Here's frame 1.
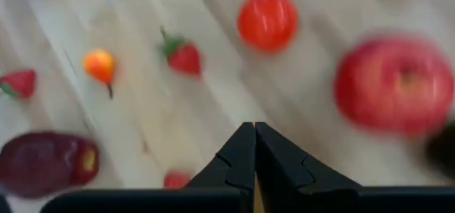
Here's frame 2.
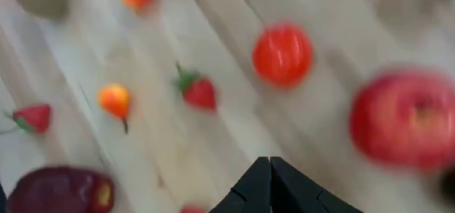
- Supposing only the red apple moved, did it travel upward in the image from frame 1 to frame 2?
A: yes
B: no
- B: no
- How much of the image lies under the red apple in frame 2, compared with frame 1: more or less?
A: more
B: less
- B: less
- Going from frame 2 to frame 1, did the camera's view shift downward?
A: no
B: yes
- B: yes
